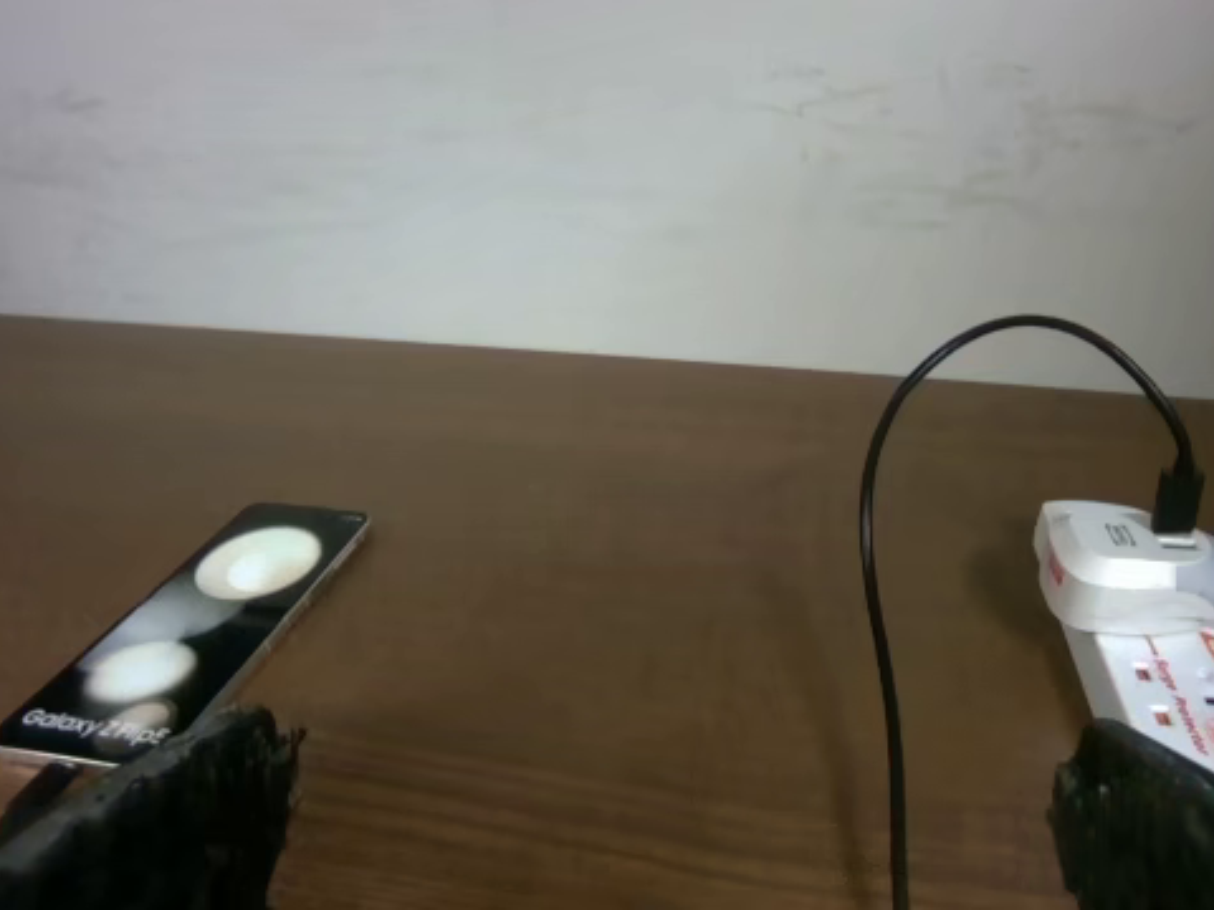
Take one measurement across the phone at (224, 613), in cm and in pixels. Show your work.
Actual size ≈ 16.1 cm
Endpoints: (60, 759), (340, 511)
Size in the image = √((340 - 60)² + (759 - 511)²) = 374 px
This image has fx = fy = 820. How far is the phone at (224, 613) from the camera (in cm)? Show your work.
Distance = focal length × actual size / size in the image = 820 × 16.1 / 374 = 35.3 cm
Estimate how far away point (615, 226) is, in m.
0.589
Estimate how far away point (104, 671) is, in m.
0.329
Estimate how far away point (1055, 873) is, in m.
0.266
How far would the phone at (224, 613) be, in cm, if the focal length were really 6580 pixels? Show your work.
Distance = focal length × actual size / size in the image = 6580 × 16.1 / 374 = 283.3 cm
